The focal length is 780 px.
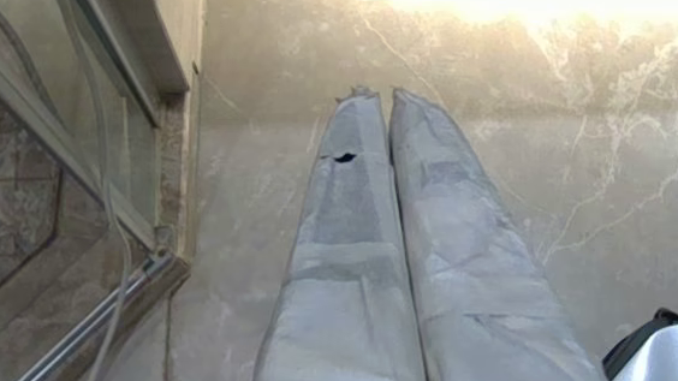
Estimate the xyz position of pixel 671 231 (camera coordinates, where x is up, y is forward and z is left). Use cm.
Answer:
(-4.0, 75.2, -31.7)

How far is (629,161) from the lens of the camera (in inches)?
30.49

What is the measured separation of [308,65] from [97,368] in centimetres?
36.6

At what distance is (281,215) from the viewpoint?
2.479ft

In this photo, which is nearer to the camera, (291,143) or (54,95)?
(54,95)

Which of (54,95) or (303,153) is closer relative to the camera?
(54,95)

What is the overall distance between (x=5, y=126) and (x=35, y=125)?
35.4 cm

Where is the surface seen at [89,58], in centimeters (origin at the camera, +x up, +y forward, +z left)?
(9.6, 54.6, 18.4)

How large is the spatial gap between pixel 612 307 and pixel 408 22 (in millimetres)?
355

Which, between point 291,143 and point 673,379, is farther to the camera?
point 291,143

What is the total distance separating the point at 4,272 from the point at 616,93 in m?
0.632

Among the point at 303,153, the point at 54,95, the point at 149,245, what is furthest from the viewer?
the point at 303,153

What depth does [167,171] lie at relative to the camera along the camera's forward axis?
733 mm

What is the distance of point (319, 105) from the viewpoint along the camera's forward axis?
2.607ft

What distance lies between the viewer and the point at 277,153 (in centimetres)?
77.7

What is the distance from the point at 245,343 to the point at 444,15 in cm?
40.2

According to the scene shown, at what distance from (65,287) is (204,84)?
0.819 ft

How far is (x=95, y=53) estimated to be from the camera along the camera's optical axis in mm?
559

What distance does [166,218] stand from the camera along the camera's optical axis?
71.8 cm

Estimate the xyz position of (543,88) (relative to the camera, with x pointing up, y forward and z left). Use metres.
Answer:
(0.106, 0.800, -0.208)

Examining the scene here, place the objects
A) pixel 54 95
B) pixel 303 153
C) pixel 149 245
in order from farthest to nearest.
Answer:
pixel 303 153
pixel 149 245
pixel 54 95

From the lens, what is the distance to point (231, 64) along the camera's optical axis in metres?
0.808

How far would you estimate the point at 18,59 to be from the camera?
415mm
